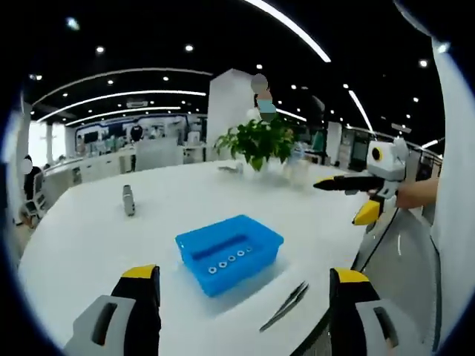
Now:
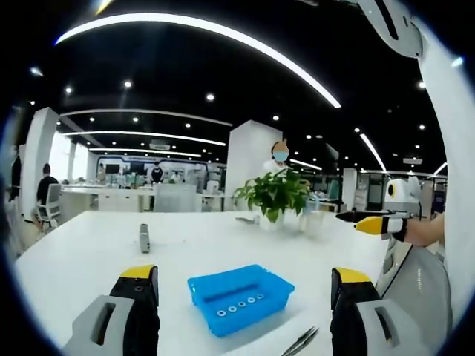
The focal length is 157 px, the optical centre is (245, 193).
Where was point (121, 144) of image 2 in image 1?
[97, 110]
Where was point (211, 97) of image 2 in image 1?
[190, 48]
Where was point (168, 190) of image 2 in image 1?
[148, 147]
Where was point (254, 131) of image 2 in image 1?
[236, 80]
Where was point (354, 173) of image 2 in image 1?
[339, 128]
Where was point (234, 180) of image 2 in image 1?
[216, 130]
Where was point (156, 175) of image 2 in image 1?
[136, 133]
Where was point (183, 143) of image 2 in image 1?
[161, 97]
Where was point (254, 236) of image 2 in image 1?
[239, 185]
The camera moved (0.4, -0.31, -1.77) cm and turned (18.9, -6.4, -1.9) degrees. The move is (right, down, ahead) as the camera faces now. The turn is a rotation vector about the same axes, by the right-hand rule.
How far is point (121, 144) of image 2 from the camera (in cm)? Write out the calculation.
In image 1: (97, 110)
Lens distortion: too large to triangulate
Depth by eye ~ 407.7 cm
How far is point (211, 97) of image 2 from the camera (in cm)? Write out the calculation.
In image 1: (190, 48)
Lens distortion: too large to triangulate
Depth by eye ~ 236.1 cm
